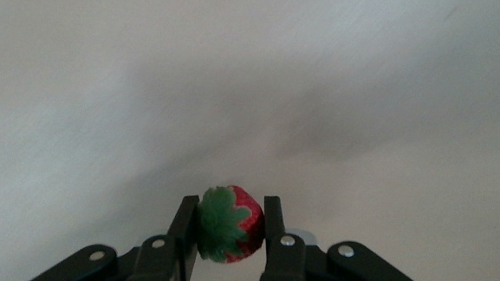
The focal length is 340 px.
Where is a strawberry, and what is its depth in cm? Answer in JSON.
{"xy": [230, 232], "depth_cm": 13.7}
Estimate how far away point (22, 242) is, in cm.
24.9
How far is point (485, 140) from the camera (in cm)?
21.0
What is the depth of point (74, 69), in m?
0.229
